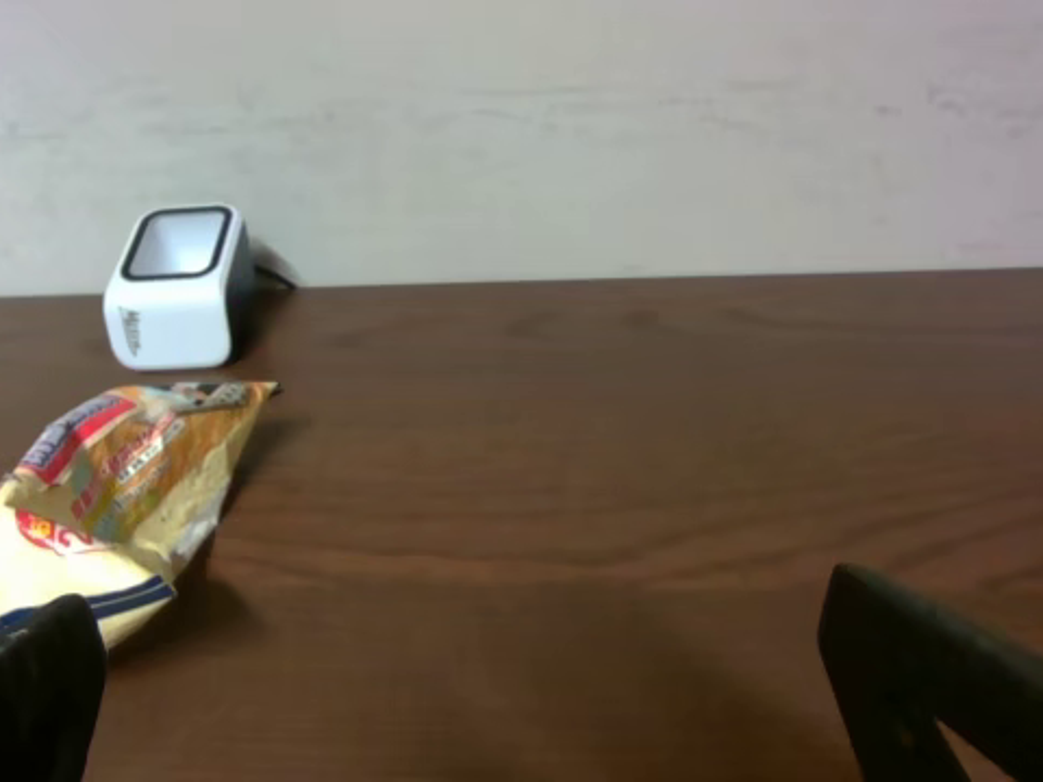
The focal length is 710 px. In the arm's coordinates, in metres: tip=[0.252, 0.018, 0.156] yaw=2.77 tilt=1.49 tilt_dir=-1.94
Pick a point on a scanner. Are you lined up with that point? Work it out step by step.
Scanner: at (179, 285)
Where the gripper would land if lowered vertically: below the picture
Error right in the picture: about -0.193 m
Error up in the picture: about 0.394 m
Picture right, in the arm's axes = (cos(yaw), sin(yaw)) = (cos(2.77), sin(2.77)) = (-0.932, 0.363)
Picture up, in the arm's axes = (-sin(yaw), cos(yaw)) = (-0.363, -0.932)
Move = error right * picture right + error up * picture up = -0.193 * (-0.932, 0.363) + 0.394 * (-0.363, -0.932) = (0.037, -0.437) m
New position = tip + move = (0.252, 0.018) + (0.037, -0.437) = (0.289, -0.419) m
Distance to move = sqrt(0.037^2 + (-0.437)^2) = 0.439 m
Lined up (within 0.02 m)? 0.439 >= 0.02, so no
